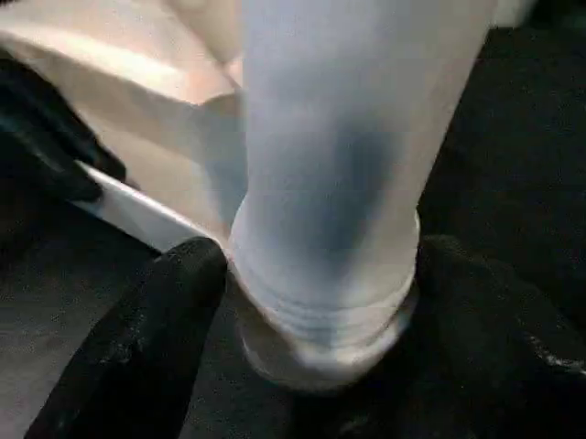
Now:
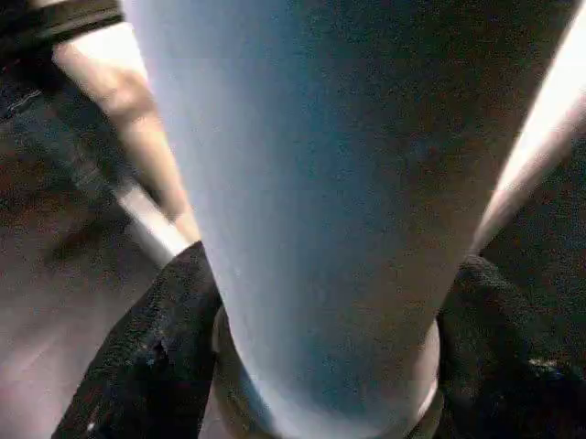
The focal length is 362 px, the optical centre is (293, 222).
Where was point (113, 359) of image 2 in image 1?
on the gripper
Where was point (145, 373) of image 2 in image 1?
on the gripper
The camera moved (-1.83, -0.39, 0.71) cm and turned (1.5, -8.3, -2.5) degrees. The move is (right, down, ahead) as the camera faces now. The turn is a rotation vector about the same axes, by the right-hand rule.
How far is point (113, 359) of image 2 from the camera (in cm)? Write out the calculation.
Same point in image 1: it moves with the camera, so can't triangulate
Estimated depth ≈ 5.9 cm
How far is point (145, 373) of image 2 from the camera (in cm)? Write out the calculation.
Same point in image 1: it moves with the camera, so can't triangulate
Estimated depth ≈ 6.1 cm
